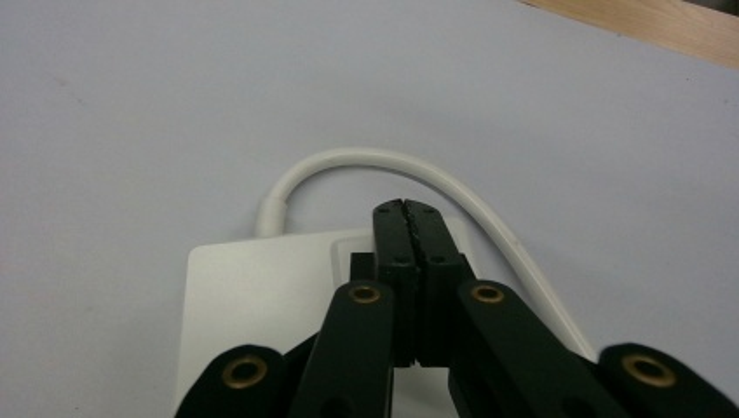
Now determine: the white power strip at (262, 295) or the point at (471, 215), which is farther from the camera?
The point at (471, 215)

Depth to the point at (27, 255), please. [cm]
Approx. 13.3 centimetres

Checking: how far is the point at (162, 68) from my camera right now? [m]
Approx. 0.183 metres

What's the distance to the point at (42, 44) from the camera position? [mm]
Approx. 187 millimetres

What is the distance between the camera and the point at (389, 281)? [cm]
Approx. 7.8 centimetres

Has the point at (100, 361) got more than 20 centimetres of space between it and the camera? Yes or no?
No

